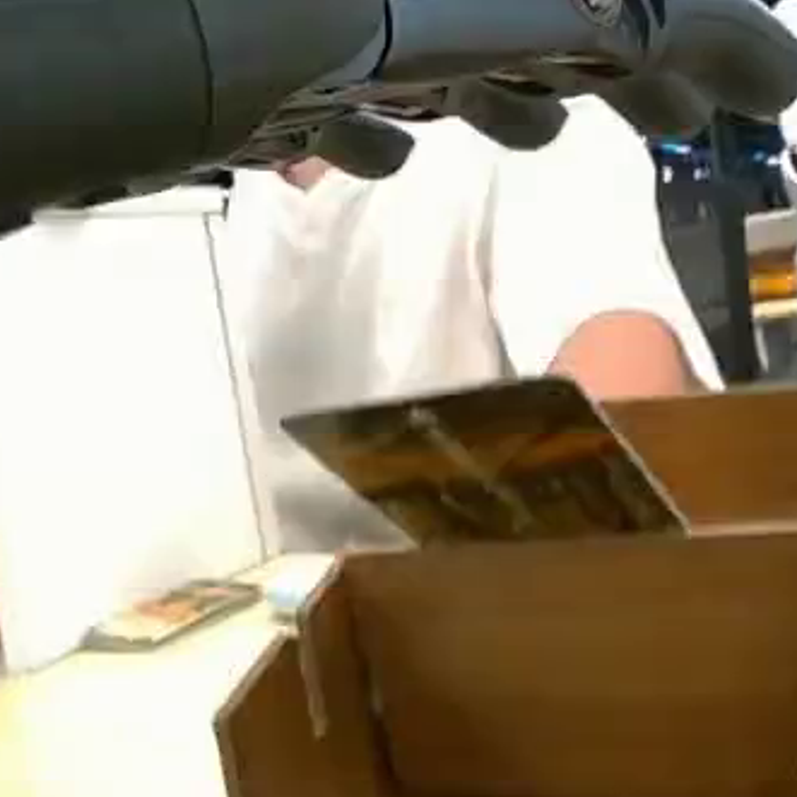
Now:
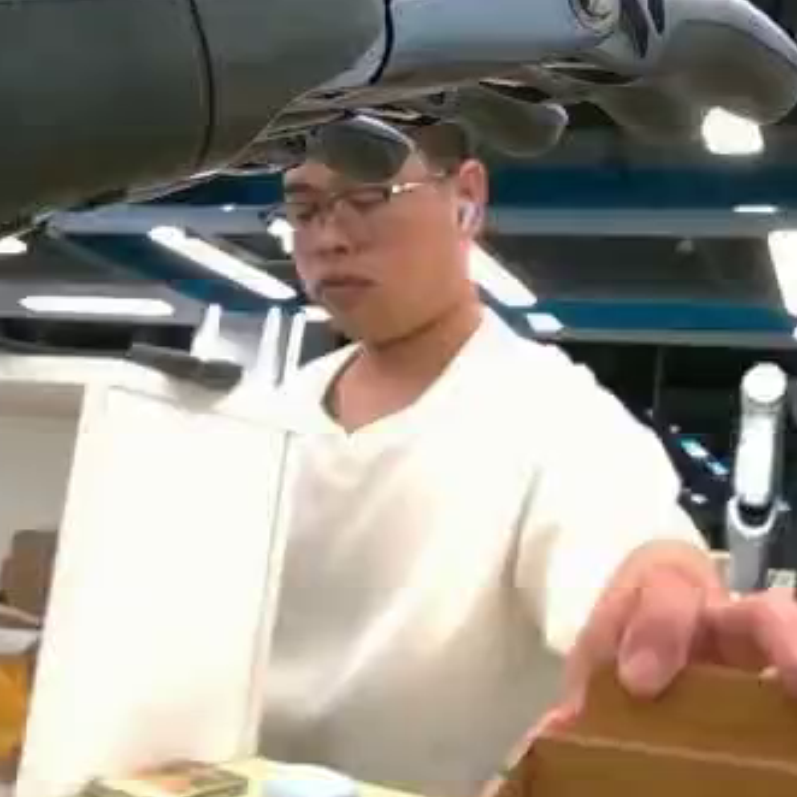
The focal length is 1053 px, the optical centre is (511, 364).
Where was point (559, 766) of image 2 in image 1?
[377, 577]
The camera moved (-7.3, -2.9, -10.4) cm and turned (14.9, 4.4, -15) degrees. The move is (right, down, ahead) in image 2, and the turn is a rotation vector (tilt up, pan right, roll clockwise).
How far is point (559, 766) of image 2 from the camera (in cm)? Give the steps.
Same point in image 1: (377, 577)
Lens distortion: small
Corrected for the turn = (377, 577) rotated by (-14.9, -4.4, 15) degrees = (184, 828)
Shift in x = 184 − 559 = -375 px
Pixels from centre = 184 − 511 = -327 px
Depth = (focal length × move right − pixels from centre × move ahead) / shift = (1053 × (-7.3) − (-327) × (-10.4)) / (-375) = (-7686.9 − 3400.8) / (-375) = -11087.7 / (-375) = 29.6 cm
